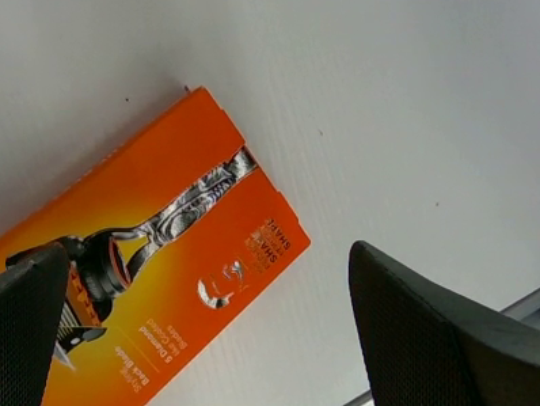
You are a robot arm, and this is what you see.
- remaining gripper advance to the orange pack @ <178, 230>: 6 cm.
